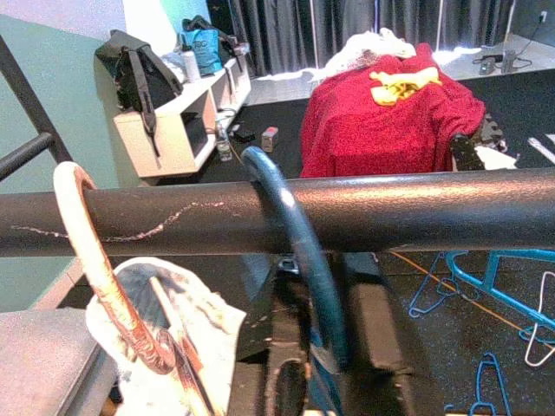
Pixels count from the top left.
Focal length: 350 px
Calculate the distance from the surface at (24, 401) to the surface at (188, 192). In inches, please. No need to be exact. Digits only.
32
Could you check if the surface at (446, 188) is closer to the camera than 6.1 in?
Yes
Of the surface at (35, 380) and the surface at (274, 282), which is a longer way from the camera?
surface at (35, 380)
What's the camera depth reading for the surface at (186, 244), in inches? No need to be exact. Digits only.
4
